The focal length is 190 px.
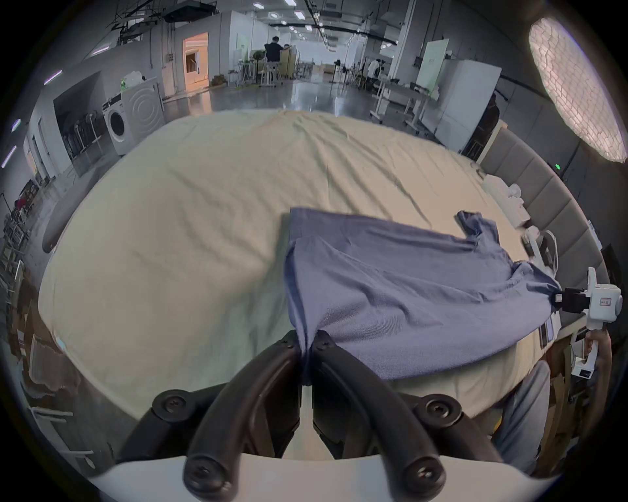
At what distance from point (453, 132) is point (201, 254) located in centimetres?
355.7

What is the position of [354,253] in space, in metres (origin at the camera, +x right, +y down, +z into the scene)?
(0.061, 0.002, 0.279)

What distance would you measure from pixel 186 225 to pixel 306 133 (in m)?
0.490

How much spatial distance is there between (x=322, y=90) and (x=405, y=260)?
206.00 inches

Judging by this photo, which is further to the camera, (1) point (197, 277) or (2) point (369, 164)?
(2) point (369, 164)

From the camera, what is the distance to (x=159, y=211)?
0.976 ft

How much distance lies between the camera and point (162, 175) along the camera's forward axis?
36.9cm

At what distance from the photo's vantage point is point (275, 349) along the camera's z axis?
0.082m

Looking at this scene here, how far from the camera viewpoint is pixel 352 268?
0.818 feet

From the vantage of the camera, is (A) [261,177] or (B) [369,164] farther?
(B) [369,164]

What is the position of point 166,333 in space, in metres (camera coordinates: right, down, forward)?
(-0.203, 0.113, 0.187)

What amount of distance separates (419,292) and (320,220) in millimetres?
201

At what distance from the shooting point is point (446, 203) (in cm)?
44.6

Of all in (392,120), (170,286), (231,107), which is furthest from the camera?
(392,120)

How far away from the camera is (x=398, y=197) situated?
0.408 metres

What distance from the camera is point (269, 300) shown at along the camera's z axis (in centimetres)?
23.9

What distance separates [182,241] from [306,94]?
14.684 ft

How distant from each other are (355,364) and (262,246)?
0.796 ft

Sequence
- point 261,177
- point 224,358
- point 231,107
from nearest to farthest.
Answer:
point 224,358, point 261,177, point 231,107

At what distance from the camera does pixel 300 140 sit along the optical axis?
51.4 centimetres

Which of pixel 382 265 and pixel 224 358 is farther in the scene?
pixel 382 265

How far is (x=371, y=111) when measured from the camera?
250.9 centimetres

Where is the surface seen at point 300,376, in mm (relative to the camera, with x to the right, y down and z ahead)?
(-7, 66, 84)
